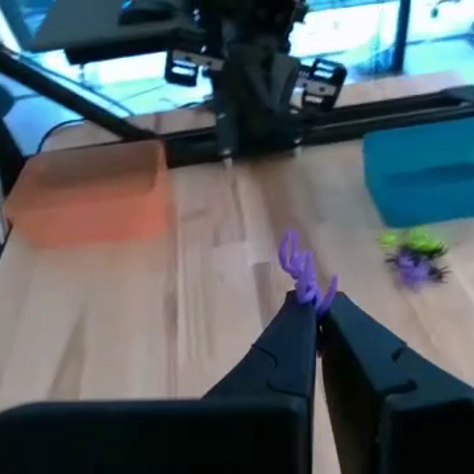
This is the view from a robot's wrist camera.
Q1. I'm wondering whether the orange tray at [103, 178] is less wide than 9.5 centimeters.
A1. No.

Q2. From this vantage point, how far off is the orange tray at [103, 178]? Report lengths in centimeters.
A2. 59.5 centimeters.

